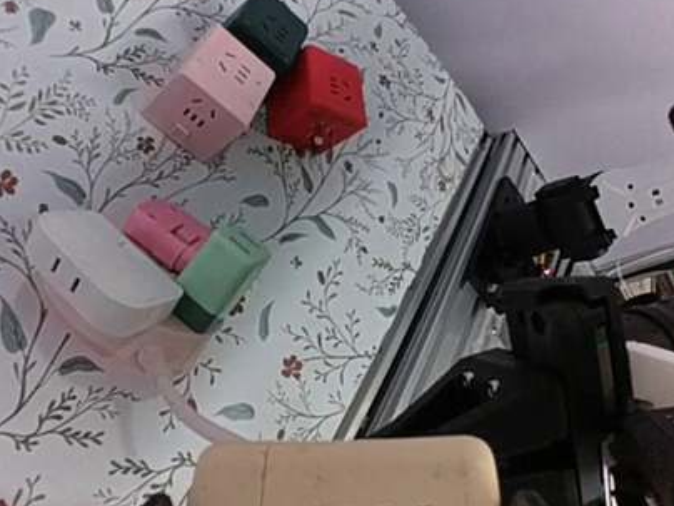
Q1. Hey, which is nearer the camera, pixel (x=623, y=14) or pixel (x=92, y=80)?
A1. Pixel (x=92, y=80).

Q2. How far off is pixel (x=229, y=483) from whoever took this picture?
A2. Around 8.9 cm.

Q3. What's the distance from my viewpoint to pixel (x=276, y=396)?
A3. Around 38.0 cm.

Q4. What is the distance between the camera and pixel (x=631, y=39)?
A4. Around 64.6 cm.

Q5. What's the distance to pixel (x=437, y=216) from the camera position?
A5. Around 58.4 cm.

